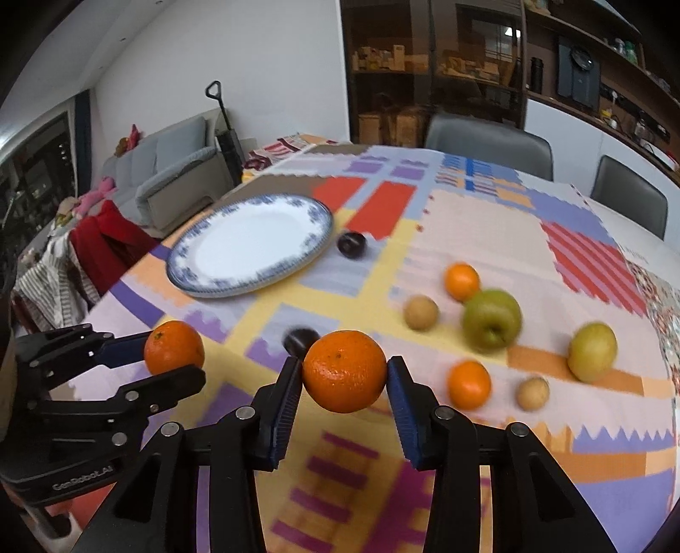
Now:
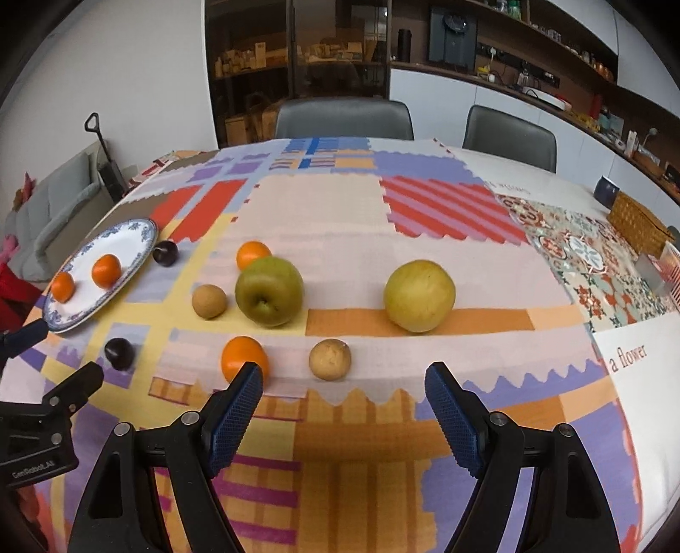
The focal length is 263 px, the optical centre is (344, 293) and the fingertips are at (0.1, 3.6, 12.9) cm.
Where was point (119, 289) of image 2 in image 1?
[296, 270]
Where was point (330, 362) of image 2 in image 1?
[542, 396]
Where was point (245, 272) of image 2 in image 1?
[482, 299]
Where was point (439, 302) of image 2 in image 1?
[609, 360]
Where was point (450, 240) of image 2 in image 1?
[599, 301]
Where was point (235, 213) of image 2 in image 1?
[418, 222]
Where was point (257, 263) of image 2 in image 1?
[496, 294]
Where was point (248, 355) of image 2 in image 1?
[485, 380]
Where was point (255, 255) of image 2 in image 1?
[468, 279]
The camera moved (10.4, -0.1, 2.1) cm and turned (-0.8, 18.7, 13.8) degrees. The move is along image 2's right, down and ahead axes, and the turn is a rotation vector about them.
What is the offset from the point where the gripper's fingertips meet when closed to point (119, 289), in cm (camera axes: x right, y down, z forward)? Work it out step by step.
Match in image 1: (296, 270)
Lens distortion: too large to triangulate
Estimated depth ≈ 19.5 cm
Right of the camera ≈ -23.0 cm
Down from the camera ≈ -0.4 cm
Offset = (right, down, depth) − fingertips = (-23.0, -0.4, 19.5) − (0.1, 3.6, 12.9) = (-23.1, -4.0, 6.6) cm
Between the fingers? no
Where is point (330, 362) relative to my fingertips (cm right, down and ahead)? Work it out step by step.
Match in image 1: (542, 396)
Lens distortion: too large to triangulate
Estimated depth ≈ 14.7 cm
Right of the camera = (x − centre x) × depth ÷ focal length = (330 − 344) × 14.7 ÷ 263 = -0.8 cm
Down from the camera = (y − centre y) × depth ÷ focal length = (362 − 293) × 14.7 ÷ 263 = 3.9 cm
Offset = (right, down, depth) − fingertips = (-0.8, 3.9, 14.7) − (0.1, 3.6, 12.9) = (-0.9, 0.3, 1.8) cm
Between the fingers? no
